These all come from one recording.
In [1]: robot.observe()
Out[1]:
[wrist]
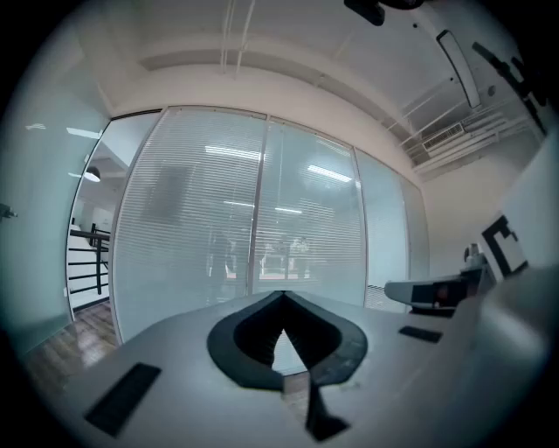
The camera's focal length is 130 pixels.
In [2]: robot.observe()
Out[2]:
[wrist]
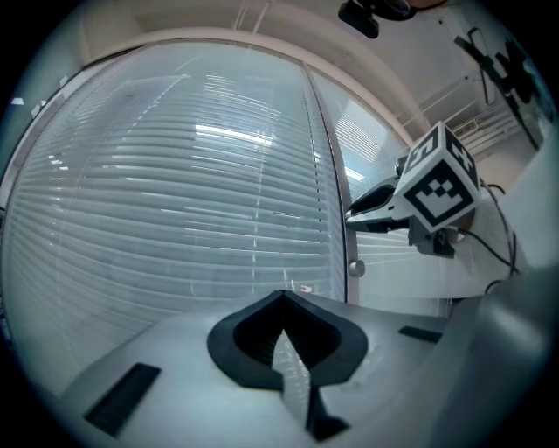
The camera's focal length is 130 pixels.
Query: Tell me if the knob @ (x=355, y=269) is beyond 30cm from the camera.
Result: no
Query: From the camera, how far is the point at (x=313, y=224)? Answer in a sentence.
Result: The distance from the camera to the point at (x=313, y=224) is 23.2cm.
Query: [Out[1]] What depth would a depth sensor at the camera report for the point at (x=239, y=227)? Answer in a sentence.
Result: Measured from the camera, the point at (x=239, y=227) is 93.9cm away.
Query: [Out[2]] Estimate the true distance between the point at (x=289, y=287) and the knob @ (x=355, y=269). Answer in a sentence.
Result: The Euclidean distance from the point at (x=289, y=287) to the knob @ (x=355, y=269) measures 11.9cm.
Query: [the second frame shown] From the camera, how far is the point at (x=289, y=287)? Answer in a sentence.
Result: The camera sees the point at (x=289, y=287) at a depth of 19.1cm.
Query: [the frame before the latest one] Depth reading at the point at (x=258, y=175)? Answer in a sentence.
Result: The camera sees the point at (x=258, y=175) at a depth of 104.8cm.
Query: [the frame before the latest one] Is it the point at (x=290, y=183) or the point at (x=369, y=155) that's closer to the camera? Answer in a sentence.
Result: Of the point at (x=290, y=183) and the point at (x=369, y=155), the lower depth value goes to the point at (x=290, y=183).
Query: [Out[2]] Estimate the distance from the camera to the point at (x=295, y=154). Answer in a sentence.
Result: The camera's distance to the point at (x=295, y=154) comes out to 26.1cm.
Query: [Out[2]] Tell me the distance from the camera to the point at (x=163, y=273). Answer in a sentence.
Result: From where the picture was taken, the point at (x=163, y=273) is about 13.1cm away.
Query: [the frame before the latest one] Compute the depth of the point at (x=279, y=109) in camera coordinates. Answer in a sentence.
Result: The range from the camera to the point at (x=279, y=109) is 128.3cm.
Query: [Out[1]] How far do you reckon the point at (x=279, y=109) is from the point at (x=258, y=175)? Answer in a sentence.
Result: From the point at (x=279, y=109) to the point at (x=258, y=175) it is 100.6cm.
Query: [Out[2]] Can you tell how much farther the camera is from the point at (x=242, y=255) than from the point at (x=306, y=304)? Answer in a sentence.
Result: Relative to the point at (x=306, y=304), the point at (x=242, y=255) is further back by 9.9cm.
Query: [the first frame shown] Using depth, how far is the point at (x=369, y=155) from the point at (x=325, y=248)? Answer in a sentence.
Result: distance from the point at (x=369, y=155) to the point at (x=325, y=248) is roughly 162.8cm
